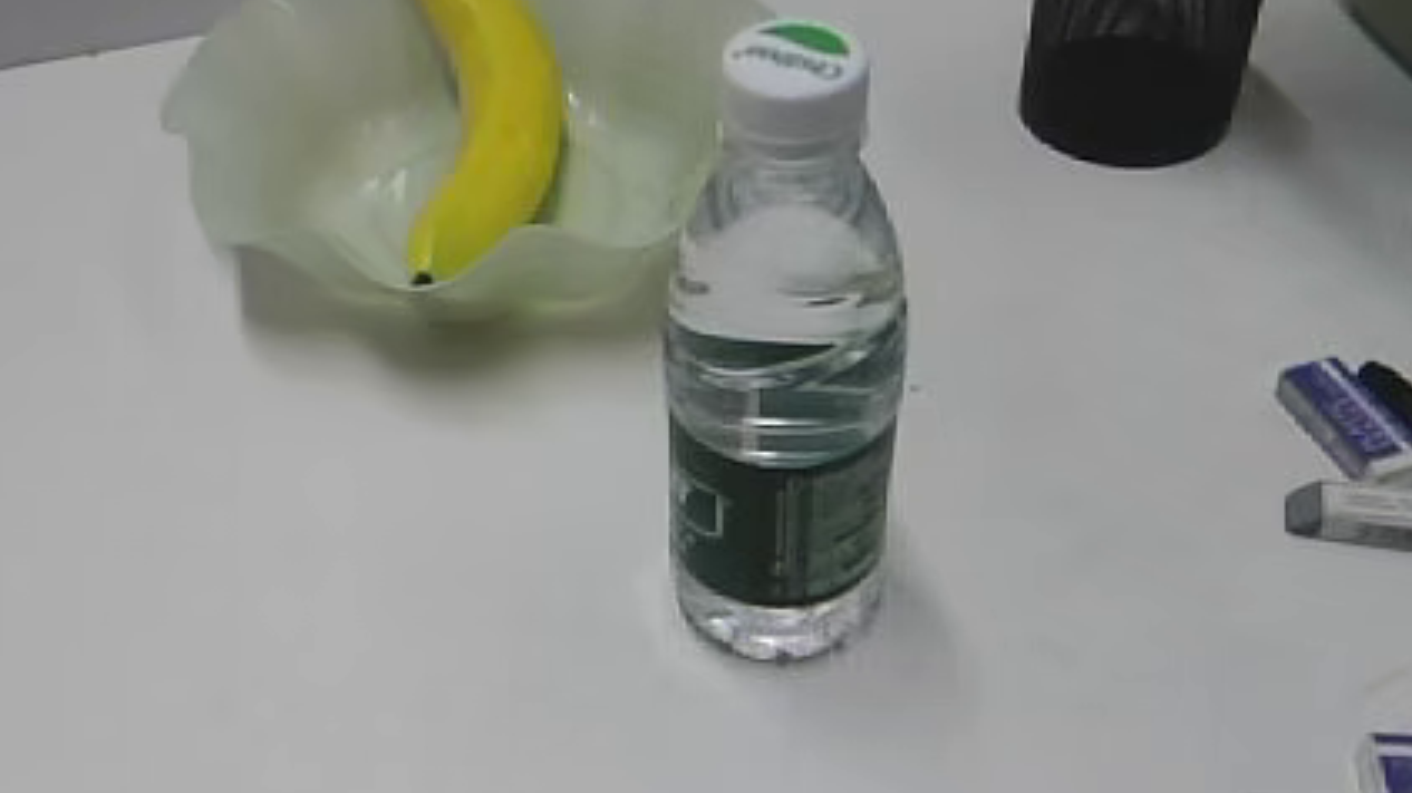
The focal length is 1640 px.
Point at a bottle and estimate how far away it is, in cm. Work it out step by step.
Position in the image: (784, 349)
Edge pixels: (664, 339), (905, 339)
Size in pixels = 905 − 664 = 241 px
Physical size ≈ 5.6 cm
Distance = focal length × physical size / size in pixels = 1640 × 5.6 / 241 = 38.1 cm
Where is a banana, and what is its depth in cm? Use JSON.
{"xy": [493, 41], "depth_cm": 60.2}
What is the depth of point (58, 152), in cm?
64.1
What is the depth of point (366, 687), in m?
0.45
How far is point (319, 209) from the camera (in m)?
0.60
